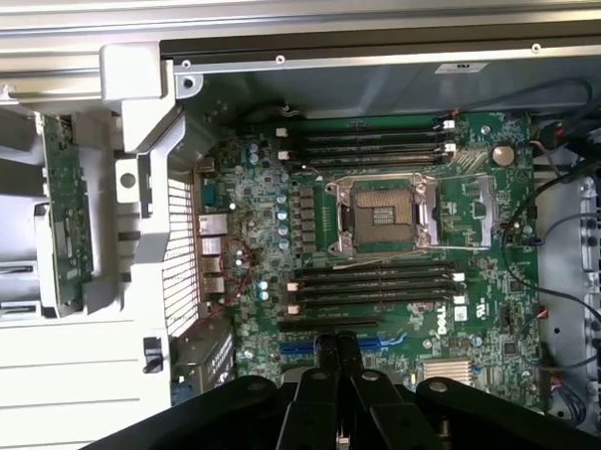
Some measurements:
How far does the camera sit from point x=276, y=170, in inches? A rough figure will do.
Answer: 14in
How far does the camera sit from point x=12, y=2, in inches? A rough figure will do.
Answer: 15in
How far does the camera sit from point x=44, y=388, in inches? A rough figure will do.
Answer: 15in
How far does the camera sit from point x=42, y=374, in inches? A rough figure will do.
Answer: 15in
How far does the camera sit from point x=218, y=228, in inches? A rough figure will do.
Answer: 13in
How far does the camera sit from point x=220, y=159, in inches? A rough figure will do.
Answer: 14in
